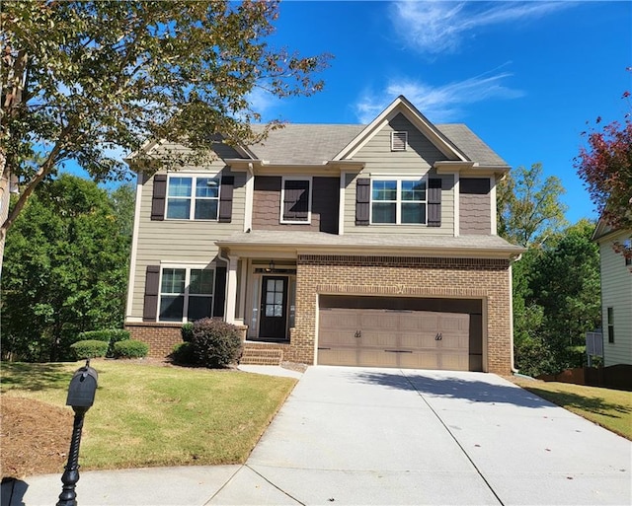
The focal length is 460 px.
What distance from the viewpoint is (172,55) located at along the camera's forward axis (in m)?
7.28

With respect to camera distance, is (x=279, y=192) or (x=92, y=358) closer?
(x=92, y=358)

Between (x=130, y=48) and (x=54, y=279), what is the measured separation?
1559cm

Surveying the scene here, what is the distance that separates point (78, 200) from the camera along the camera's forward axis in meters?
22.4

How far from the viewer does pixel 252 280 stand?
52.0 ft

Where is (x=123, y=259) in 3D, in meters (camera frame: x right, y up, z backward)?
(-9.56, -0.34, -22.83)

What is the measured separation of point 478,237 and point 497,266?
1.61 m

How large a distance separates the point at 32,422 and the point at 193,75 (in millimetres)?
5816

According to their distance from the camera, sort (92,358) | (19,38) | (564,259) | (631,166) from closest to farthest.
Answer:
(19,38) → (631,166) → (92,358) → (564,259)

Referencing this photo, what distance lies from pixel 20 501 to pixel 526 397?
9243 millimetres

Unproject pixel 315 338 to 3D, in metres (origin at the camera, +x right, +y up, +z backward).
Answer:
(-0.01, -2.56, -13.68)

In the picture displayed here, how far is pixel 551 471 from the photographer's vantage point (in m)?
5.30

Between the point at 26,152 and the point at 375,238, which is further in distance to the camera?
the point at 375,238

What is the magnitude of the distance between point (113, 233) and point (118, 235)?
2.22 feet

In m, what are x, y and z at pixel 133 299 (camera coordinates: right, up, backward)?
(-6.09, -1.55, -15.33)

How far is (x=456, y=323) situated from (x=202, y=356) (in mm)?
7393

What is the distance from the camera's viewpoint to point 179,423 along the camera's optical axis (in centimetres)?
653

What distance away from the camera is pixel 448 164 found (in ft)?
48.7

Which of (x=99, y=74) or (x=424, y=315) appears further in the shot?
(x=424, y=315)

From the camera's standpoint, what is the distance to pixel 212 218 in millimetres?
15633

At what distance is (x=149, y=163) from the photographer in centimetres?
930

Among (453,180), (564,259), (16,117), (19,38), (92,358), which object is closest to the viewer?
(19,38)

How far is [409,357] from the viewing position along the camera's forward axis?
13633mm
